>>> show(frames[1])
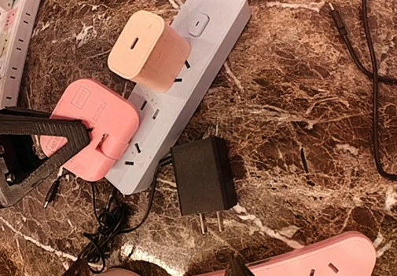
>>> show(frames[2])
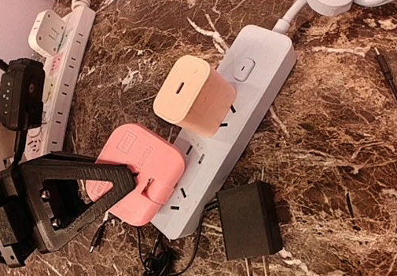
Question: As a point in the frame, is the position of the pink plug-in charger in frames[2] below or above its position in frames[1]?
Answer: Below

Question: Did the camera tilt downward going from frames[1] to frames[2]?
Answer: No

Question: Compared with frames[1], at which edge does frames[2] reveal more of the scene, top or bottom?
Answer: Top

